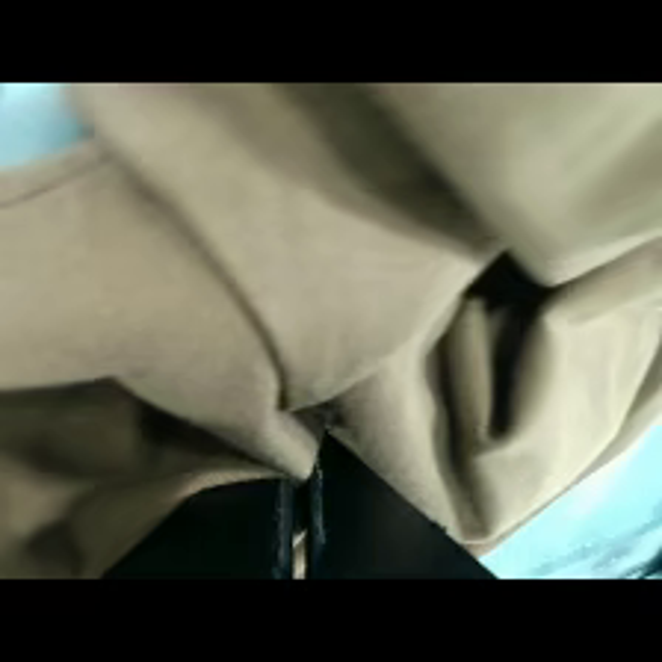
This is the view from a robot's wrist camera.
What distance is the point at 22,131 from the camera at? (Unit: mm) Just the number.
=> 106
